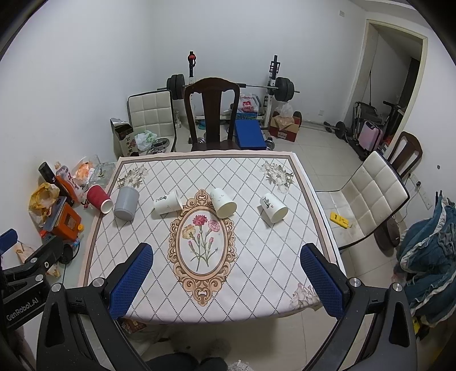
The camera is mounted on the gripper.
(1) In this image, is the flower-print white cup @ <274, 207> narrower than 30 millimeters?
Solution: No
(2) From the flower-print white cup @ <274, 207>, how far is the grey cup @ <125, 206>? Tell me briefly.
Solution: It's about 490 millimeters.
(3) Give me the range from the camera to the grey cup @ <125, 206>. Tell me briefly.
Solution: It's roughly 516 millimeters from the lens.
(4) Give me the longest visible dimension of the flower-print white cup @ <274, 207>. Tell me briefly.
Solution: 101 millimeters or so.
(5) What's the depth of the flower-print white cup @ <274, 207> in this frame? Tell me briefly.
Solution: Depth: 546 millimeters.
